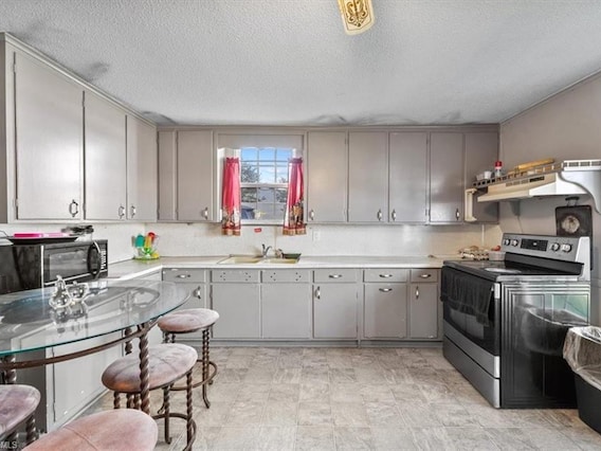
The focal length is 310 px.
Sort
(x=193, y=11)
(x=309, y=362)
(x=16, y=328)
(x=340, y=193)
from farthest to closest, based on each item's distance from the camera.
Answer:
(x=340, y=193) > (x=309, y=362) > (x=193, y=11) > (x=16, y=328)

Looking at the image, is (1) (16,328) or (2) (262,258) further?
(2) (262,258)

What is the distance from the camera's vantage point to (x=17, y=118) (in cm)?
192

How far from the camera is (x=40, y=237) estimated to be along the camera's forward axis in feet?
6.78

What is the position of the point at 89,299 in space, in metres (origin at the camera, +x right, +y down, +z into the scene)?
(-1.09, 0.38, 1.67)

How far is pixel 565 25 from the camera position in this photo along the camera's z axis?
169cm

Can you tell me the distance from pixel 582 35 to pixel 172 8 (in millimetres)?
2299

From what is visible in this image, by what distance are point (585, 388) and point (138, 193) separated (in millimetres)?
3965

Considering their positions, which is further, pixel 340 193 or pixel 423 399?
pixel 340 193

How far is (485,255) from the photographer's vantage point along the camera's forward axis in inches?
130

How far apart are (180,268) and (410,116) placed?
2846mm

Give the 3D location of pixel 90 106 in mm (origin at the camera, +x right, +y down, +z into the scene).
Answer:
(-1657, -942, 2552)

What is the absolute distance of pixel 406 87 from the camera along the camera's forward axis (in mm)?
2499

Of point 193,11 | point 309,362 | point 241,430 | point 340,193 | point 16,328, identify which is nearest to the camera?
point 16,328

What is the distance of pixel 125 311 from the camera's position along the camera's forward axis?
144 centimetres

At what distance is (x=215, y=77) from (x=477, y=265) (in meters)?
2.66

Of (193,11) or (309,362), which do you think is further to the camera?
(309,362)

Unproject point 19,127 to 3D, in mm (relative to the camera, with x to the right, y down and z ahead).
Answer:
(-1665, -581, 1930)

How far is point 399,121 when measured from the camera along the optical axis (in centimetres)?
335

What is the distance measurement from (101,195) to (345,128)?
247 centimetres

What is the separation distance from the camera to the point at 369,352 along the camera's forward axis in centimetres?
320

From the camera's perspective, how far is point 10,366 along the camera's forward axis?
107 centimetres

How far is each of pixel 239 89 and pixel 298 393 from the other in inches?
97.1
